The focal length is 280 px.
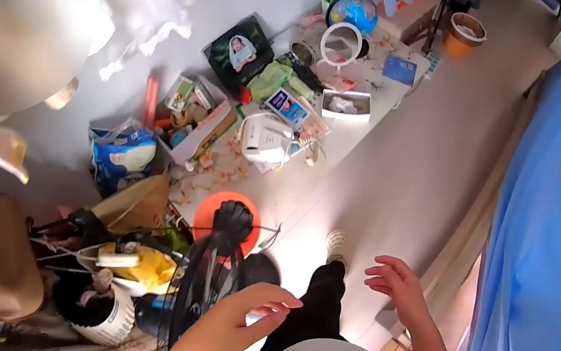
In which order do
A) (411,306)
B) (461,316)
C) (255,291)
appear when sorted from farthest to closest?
(461,316) > (411,306) > (255,291)

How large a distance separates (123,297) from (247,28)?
1000mm

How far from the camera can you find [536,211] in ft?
1.62

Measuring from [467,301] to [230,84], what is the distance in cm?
107.2

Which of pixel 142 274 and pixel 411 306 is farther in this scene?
pixel 142 274

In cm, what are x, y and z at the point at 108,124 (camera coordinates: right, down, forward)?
(-52.3, -15.4, 72.8)

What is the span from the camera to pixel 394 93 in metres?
1.03

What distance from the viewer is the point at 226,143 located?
101.1cm

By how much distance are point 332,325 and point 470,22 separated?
180.7 cm

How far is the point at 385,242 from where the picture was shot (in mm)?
1228

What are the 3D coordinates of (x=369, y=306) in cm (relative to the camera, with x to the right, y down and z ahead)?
(39.2, 58.4, 111.8)

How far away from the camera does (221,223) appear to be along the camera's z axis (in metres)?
0.91

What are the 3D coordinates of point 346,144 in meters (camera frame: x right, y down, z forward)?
(0.235, -0.113, 0.989)

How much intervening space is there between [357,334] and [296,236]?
531 millimetres

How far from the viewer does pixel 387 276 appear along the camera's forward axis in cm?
41.1

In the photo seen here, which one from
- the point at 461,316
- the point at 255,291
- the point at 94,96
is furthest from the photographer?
the point at 94,96

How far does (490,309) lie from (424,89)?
137.4cm

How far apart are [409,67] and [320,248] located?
2.831 ft

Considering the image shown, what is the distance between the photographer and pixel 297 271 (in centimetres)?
115.0

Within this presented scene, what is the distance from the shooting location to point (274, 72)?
1.03 metres

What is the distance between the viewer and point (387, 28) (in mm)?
1157

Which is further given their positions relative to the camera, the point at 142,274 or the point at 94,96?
the point at 94,96
